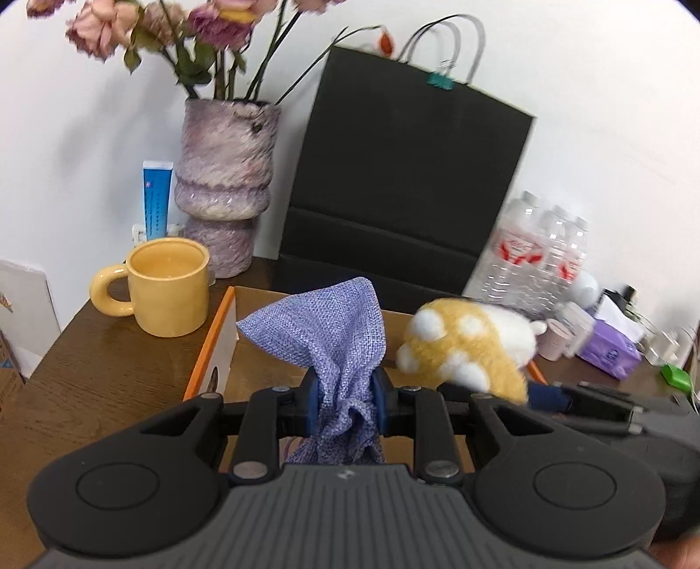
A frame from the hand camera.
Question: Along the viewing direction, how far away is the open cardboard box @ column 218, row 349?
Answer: 25.3 cm, roughly.

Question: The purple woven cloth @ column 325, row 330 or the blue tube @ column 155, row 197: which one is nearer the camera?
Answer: The purple woven cloth, I think.

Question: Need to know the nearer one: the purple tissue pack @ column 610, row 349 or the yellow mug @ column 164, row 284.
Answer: Looks like the yellow mug.

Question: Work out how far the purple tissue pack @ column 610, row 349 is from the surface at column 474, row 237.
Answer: My estimate is 38.6 cm.

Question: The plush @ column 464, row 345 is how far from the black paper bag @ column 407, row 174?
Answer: About 24.0 cm, straight-line.

